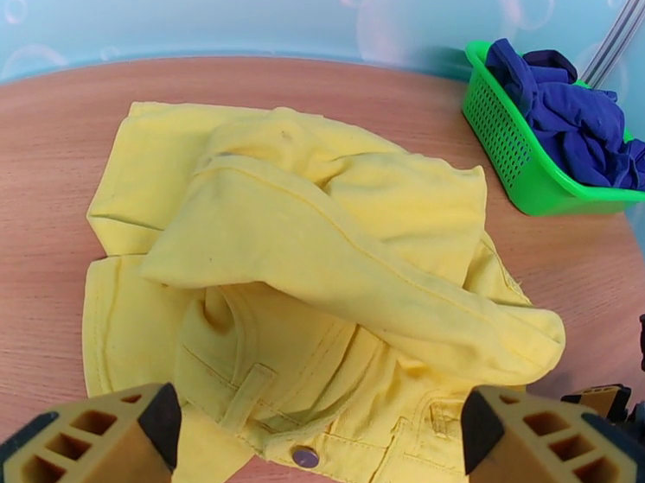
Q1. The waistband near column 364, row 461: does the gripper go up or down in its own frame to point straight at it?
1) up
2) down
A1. 2

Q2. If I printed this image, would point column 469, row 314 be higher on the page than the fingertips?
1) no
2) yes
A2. 2

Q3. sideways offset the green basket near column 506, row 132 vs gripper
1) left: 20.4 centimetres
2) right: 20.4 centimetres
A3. 2

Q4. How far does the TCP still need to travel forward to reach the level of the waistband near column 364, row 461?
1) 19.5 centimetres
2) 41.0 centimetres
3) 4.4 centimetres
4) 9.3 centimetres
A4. 3

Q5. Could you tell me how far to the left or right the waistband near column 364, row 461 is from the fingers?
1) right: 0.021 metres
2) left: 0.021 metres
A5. 1

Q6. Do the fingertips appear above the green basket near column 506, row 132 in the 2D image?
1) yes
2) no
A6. 2

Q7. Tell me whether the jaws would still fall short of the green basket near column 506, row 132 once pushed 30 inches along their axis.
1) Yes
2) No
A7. 2

